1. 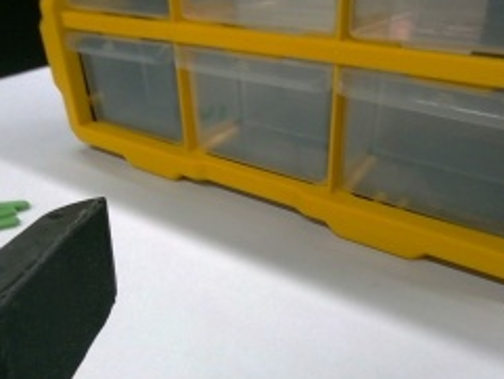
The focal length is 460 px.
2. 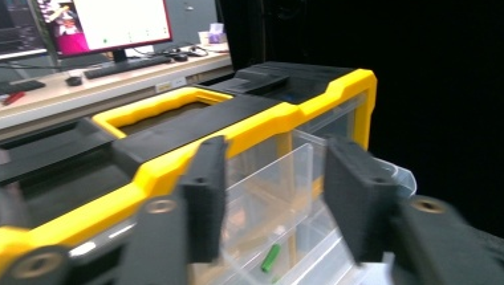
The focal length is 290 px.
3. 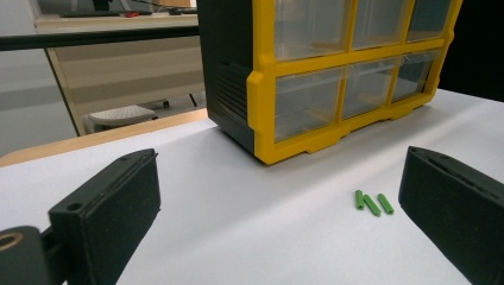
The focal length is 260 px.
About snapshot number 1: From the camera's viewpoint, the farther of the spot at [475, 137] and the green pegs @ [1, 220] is the green pegs @ [1, 220].
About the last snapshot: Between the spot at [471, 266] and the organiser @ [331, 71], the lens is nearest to the spot at [471, 266].
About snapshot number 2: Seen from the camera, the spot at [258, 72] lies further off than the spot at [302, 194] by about 11.7 cm.
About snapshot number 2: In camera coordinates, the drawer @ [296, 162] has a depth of 21.9 cm.
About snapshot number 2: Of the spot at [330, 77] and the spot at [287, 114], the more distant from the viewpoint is the spot at [330, 77].
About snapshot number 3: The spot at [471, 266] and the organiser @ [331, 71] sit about 26.8 cm from each other.
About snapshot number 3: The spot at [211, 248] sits 21.0 cm from the camera.
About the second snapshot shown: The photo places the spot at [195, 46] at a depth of 191.7 cm.
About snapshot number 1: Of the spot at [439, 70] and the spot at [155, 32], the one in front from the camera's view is the spot at [439, 70].
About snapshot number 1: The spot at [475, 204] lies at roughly 24.5 cm from the camera.
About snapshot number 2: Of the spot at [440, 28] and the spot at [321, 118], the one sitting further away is the spot at [440, 28].
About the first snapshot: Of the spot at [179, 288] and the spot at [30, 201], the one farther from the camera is the spot at [30, 201].
